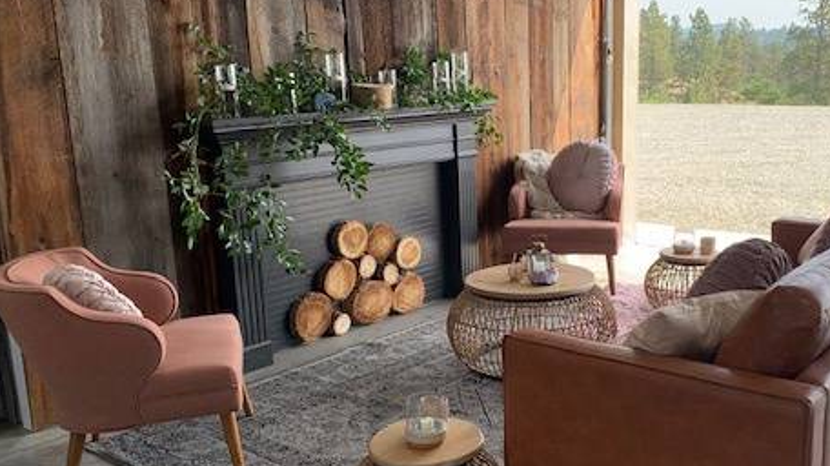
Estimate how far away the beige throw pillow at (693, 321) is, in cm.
211.1
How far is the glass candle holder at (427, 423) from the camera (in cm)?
226.0
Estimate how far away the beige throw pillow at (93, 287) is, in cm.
268.2
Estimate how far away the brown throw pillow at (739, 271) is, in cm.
248.2
